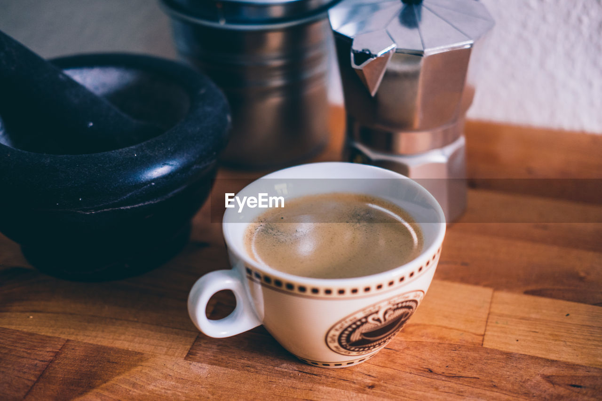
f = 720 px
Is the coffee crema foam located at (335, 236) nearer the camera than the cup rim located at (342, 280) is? no
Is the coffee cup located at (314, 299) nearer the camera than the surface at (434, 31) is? yes
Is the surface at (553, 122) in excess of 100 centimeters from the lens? no
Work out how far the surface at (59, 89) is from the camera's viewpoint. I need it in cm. 33.3 centimeters or so.
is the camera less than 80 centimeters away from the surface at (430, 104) yes
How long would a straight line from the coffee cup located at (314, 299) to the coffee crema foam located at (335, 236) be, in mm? roughly 46 millimeters
